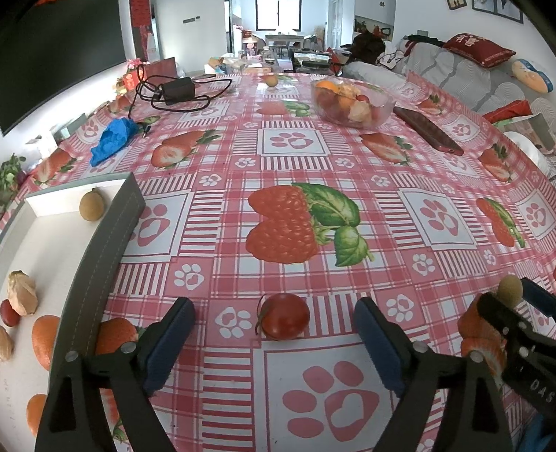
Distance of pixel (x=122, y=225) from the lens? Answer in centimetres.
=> 13.4
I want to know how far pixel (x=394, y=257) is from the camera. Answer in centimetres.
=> 13.9
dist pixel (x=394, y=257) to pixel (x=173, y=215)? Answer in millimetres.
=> 165
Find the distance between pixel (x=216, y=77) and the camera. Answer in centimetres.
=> 50.1
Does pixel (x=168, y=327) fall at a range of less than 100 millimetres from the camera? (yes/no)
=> yes
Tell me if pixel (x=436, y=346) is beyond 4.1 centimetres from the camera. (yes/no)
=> yes
